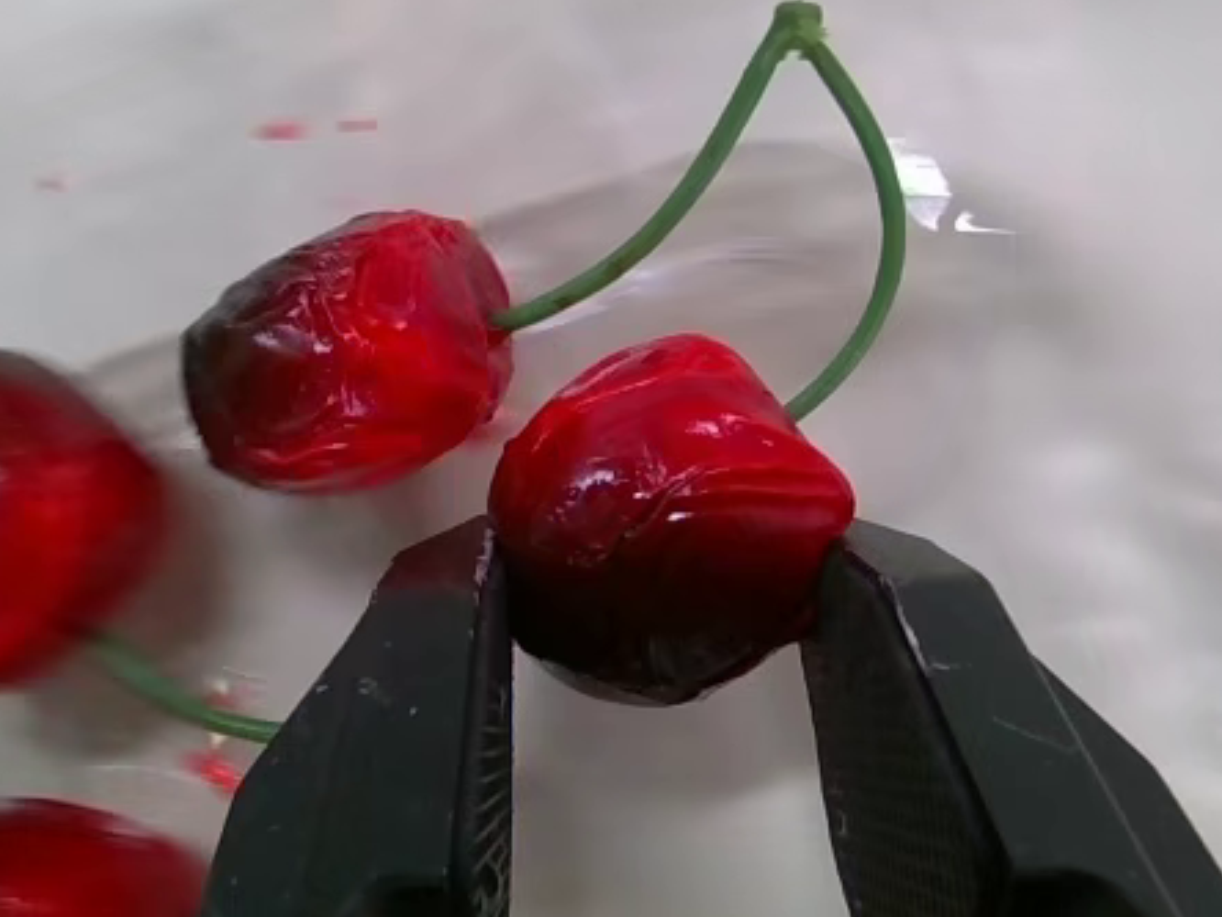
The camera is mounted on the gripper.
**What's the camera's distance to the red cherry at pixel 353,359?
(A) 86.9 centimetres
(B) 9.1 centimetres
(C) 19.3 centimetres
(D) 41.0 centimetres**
B

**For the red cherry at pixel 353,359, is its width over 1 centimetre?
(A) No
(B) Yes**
B

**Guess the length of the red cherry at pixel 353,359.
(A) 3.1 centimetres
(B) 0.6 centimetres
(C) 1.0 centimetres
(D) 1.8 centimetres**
A

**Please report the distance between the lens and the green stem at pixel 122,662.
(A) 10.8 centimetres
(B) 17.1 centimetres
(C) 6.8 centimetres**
A

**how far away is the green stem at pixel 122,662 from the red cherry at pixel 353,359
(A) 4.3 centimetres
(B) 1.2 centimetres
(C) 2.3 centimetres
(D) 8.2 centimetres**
A

